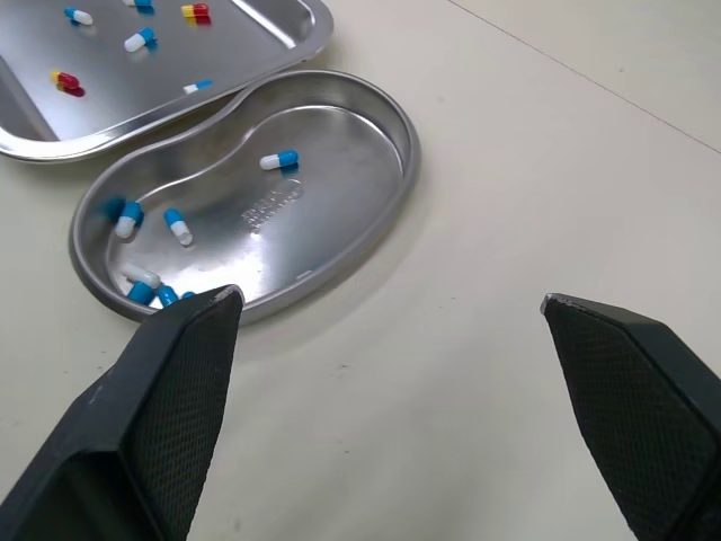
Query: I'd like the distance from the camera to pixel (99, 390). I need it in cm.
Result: 6.1 centimetres
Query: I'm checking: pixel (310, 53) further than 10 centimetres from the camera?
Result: yes
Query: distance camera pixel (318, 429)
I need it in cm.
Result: 17.2 centimetres
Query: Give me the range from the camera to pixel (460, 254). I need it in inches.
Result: 8.6 inches
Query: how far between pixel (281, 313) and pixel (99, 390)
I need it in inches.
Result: 5.5 inches
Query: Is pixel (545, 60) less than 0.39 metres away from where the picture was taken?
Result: yes
